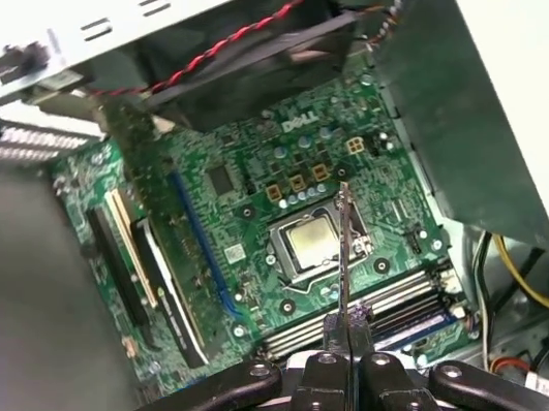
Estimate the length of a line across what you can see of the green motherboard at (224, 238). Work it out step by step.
Physical size ≈ 24.8 cm
Edges: (90, 263), (425, 203)
Apparent size = √((425 - 90)² + (263 - 203)²) = 340 px
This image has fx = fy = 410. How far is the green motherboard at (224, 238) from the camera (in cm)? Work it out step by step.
Distance from the camera = focal length × physical size / apparent size = 410 × 24.8 / 340 = 29.9 cm
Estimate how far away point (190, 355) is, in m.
0.23
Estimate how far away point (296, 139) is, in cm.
30.1
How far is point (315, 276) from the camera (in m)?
0.30
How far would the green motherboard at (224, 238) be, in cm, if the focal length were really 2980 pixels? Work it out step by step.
Distance from the camera = focal length × physical size / apparent size = 2980 × 24.8 / 340 = 217.4 cm
